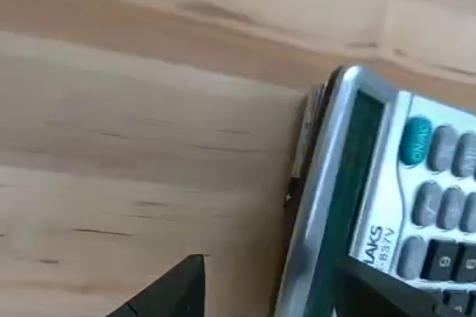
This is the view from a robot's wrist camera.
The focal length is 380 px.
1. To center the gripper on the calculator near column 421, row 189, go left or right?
right
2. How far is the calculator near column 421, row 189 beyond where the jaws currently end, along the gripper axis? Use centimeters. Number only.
4.2
